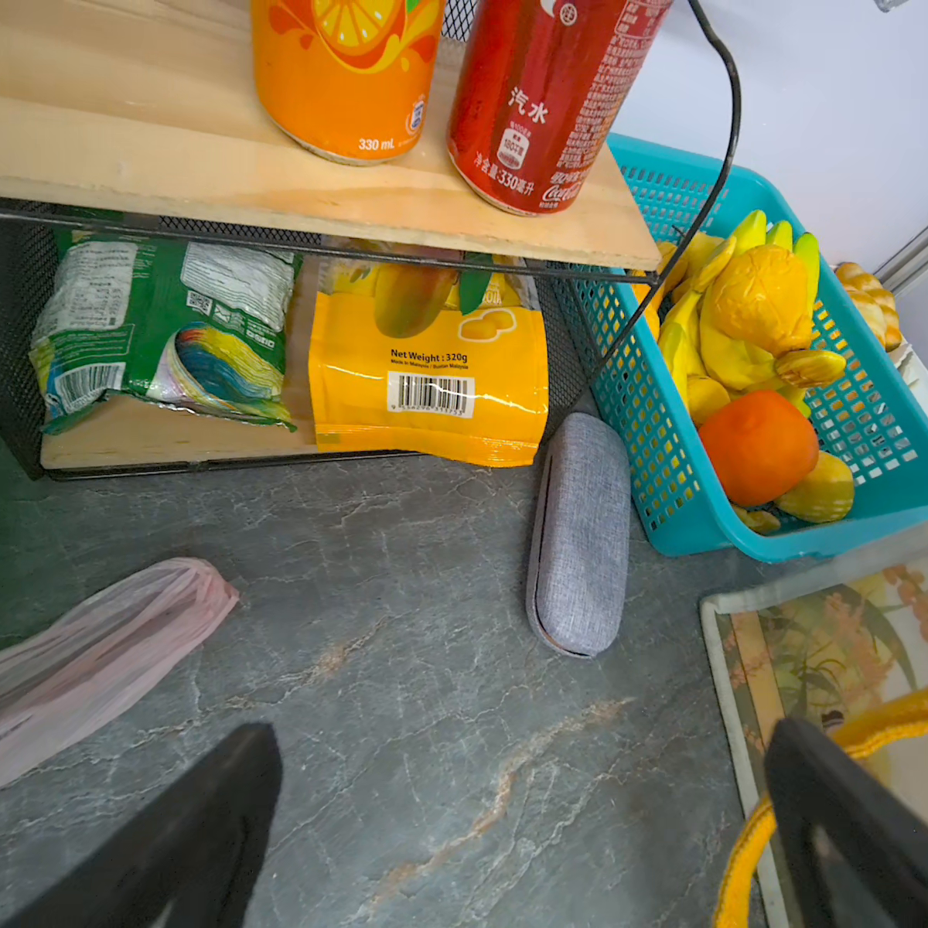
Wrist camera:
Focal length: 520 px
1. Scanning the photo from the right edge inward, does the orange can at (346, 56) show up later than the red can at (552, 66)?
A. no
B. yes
B
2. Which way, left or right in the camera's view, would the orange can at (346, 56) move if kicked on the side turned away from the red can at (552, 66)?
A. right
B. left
A
